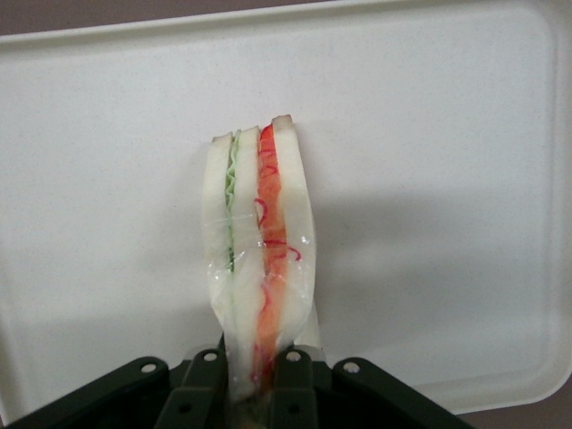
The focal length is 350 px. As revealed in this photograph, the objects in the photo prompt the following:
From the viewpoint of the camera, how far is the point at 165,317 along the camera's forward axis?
22.3 cm

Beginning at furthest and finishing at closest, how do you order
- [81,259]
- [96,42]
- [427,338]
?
[427,338] > [81,259] > [96,42]

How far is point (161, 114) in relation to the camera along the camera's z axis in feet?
0.658

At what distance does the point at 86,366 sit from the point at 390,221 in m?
0.219

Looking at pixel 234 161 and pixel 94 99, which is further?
pixel 94 99

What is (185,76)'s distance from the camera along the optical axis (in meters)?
0.198

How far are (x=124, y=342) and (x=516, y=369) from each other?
269 mm

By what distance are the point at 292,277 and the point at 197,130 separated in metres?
0.116

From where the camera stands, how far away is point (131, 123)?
0.201 m

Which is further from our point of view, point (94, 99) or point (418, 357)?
point (418, 357)

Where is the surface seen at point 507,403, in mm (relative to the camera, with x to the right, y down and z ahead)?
(157, 132, 247)

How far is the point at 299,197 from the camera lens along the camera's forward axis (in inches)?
5.89

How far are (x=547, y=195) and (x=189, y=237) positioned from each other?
0.230 m

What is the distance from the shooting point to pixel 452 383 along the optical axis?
243 millimetres

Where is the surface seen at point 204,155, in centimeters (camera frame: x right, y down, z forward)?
(-5.0, -3.8, 20.6)

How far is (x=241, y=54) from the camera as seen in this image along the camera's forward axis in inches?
7.77

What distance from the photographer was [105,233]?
0.211m

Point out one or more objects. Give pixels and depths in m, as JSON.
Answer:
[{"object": "sandwich", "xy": [258, 241], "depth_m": 0.140}, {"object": "tray", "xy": [429, 179], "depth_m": 0.216}]
